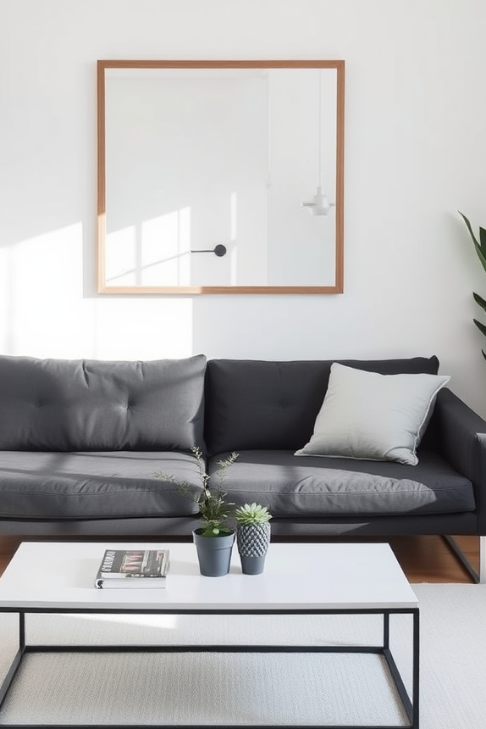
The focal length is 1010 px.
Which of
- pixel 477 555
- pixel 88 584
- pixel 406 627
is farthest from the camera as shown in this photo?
pixel 477 555

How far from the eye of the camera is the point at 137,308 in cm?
463

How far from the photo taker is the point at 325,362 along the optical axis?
4.45 m

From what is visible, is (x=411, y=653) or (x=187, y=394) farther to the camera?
(x=187, y=394)

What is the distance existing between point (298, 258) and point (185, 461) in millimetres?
1122

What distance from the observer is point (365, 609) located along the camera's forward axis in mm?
2700

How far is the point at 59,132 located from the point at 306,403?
1.66 meters

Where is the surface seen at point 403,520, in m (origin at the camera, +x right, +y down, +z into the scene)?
(0.58, 0.55, 3.72)

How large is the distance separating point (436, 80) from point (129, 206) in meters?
1.51

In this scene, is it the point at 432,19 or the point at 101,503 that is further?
the point at 432,19

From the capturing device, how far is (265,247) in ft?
15.0

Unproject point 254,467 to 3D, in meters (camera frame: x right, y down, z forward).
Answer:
(0.04, 0.39, 3.90)

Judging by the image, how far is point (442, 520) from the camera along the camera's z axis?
3724 mm

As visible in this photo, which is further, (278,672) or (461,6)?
(461,6)

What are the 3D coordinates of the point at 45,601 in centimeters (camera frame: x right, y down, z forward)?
(-52, 61, 270)

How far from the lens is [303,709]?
285cm

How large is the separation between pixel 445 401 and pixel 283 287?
2.91 feet

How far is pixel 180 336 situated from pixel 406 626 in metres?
1.78

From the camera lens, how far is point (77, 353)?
15.3ft

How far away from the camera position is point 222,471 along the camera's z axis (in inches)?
141

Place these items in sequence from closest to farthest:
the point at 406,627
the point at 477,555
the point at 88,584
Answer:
the point at 88,584 < the point at 406,627 < the point at 477,555

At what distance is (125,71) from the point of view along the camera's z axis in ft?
14.6

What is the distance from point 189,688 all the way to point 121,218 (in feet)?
7.43
